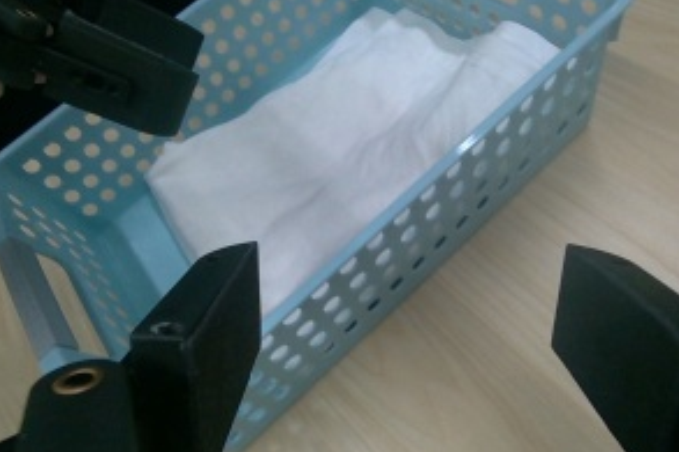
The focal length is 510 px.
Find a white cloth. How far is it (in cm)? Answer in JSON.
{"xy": [281, 179], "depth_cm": 30.8}
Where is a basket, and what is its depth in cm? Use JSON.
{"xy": [68, 205], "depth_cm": 32.2}
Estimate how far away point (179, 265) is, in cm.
31.3
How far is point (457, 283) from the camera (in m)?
0.26
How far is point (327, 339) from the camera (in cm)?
23.2
